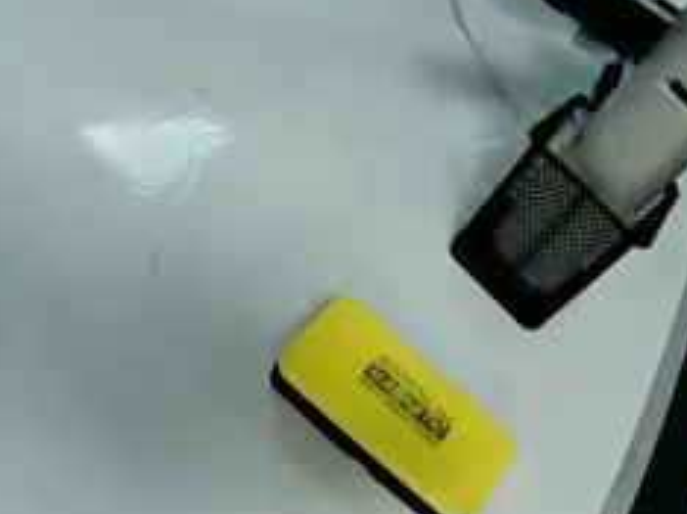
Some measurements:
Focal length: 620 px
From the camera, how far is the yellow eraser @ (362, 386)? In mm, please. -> 266mm.
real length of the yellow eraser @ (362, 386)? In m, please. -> 0.109m.
